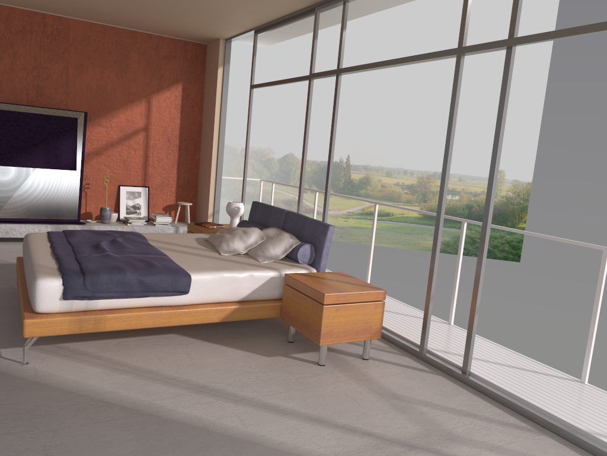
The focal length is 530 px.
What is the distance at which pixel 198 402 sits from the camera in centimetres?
318

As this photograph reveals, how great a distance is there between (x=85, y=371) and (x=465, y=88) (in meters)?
22.8

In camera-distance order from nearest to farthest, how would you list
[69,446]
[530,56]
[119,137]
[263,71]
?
1. [69,446]
2. [119,137]
3. [530,56]
4. [263,71]

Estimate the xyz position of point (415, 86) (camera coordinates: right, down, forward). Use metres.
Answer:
(5.04, -6.38, 23.71)

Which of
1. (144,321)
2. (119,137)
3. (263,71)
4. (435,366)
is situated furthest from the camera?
(263,71)

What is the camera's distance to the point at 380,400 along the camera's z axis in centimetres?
343

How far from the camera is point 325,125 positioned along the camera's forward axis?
24.6 metres

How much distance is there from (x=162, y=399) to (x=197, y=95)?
626 centimetres

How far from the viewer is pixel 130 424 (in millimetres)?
2855

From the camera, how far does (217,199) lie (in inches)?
327

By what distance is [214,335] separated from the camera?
4.34 metres

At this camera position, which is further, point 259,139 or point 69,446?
point 259,139

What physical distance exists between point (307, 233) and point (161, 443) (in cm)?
257

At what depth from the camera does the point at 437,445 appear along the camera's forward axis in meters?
2.94

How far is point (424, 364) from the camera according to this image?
412cm

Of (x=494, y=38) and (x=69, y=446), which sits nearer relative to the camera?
(x=69, y=446)

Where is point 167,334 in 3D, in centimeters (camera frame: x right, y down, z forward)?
(-110, 86, 425)

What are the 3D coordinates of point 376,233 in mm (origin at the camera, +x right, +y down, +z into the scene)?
(3425, 238, 24794)

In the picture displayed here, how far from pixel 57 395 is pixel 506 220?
23203mm

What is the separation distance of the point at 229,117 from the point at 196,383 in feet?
75.5

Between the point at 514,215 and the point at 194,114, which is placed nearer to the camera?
the point at 194,114

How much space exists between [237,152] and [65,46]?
18088 mm

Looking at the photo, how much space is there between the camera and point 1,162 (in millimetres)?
6923
